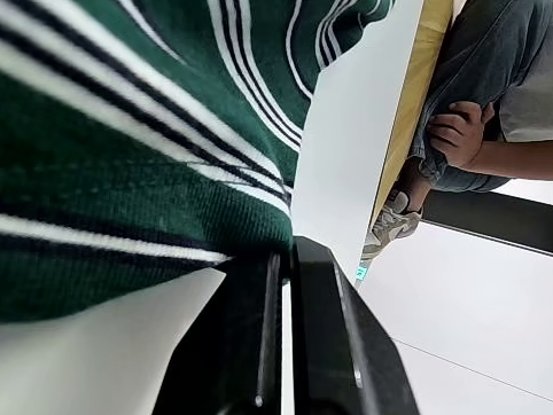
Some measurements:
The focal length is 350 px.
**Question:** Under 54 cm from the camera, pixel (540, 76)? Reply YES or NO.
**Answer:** NO

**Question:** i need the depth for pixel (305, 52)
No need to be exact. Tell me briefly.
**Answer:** 12 cm from the camera.

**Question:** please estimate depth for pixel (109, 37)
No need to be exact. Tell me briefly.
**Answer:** 7 cm, roughly.

